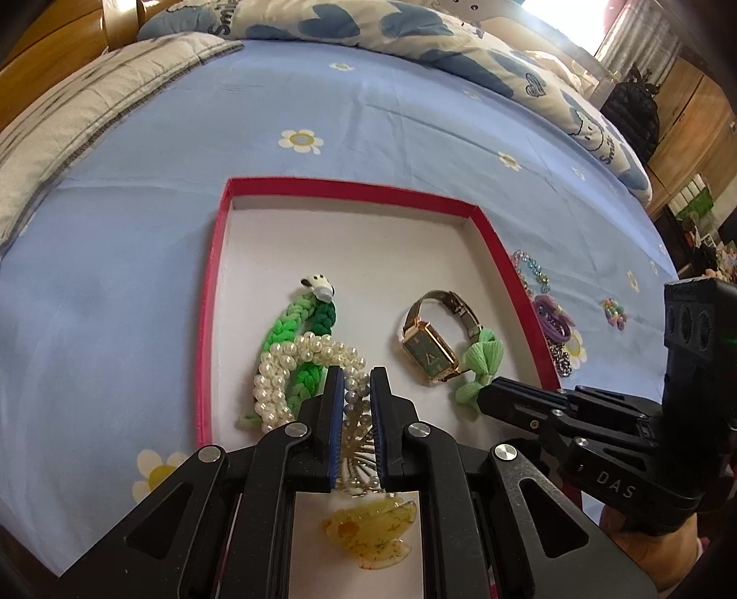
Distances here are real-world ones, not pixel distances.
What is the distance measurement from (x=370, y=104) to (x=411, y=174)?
0.546ft

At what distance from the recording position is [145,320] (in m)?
0.14

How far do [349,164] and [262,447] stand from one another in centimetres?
25.4

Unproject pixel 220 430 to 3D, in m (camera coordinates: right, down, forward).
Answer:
(-0.068, 0.063, 0.121)

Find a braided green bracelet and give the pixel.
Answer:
[280, 330]

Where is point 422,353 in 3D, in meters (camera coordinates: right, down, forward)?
(0.039, 0.028, 0.161)

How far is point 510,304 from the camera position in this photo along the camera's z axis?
0.658 feet

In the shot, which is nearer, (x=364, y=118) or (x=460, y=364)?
(x=460, y=364)

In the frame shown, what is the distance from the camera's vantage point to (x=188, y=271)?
0.16 metres

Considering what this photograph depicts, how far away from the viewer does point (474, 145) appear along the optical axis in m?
0.35

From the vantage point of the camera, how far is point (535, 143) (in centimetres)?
46.7

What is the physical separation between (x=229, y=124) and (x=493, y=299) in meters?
0.32

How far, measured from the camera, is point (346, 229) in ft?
0.68

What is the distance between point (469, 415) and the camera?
0.16m

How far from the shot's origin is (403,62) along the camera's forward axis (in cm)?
51.7

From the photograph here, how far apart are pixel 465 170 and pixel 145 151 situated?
366mm

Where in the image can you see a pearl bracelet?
(295, 369)

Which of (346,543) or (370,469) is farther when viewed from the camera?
(370,469)

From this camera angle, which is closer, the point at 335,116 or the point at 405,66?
the point at 335,116
